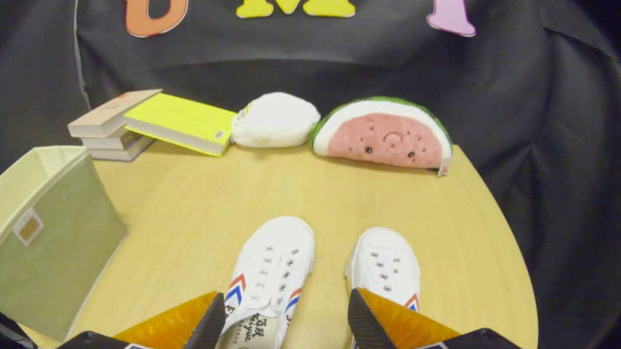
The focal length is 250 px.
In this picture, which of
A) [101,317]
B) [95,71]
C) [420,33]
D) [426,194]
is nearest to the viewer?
[101,317]

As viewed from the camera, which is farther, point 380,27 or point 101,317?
point 380,27

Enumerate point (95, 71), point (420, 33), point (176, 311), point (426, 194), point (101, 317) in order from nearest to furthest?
point (176, 311) < point (101, 317) < point (426, 194) < point (420, 33) < point (95, 71)

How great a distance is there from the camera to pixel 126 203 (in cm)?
37.6

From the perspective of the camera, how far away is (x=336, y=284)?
0.911 feet

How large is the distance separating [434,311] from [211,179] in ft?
1.462

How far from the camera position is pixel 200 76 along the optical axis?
2.401ft

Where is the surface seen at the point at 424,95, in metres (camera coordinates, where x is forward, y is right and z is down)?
(0.710, 0.371, -0.296)

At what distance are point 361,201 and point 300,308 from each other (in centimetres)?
22.7

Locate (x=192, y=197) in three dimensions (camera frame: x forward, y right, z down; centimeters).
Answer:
(40.1, -20.5, 4.4)

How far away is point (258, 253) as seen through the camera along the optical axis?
0.256 meters

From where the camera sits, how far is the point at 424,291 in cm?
26.5

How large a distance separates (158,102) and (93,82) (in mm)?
636

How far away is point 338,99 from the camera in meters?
0.755

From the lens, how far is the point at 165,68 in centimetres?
71.0

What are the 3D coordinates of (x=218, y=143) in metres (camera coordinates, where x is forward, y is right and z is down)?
(0.507, -0.194, -0.079)

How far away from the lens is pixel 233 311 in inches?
7.51

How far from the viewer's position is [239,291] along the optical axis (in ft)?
0.684

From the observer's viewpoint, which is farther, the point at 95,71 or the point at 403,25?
the point at 95,71

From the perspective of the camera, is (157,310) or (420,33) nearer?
(157,310)

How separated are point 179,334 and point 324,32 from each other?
79.7cm

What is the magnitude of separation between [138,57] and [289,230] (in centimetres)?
93.1

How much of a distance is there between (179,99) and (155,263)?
0.518m
